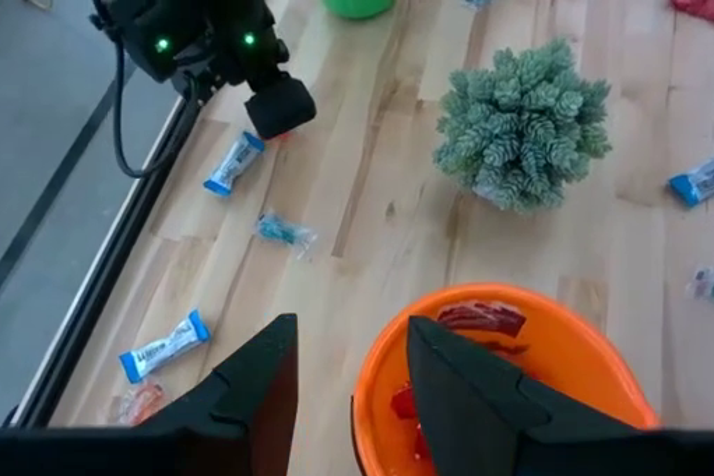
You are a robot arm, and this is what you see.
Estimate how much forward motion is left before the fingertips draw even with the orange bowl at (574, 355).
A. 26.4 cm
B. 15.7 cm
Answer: B. 15.7 cm
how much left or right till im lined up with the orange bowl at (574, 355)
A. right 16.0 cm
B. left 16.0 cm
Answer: A. right 16.0 cm
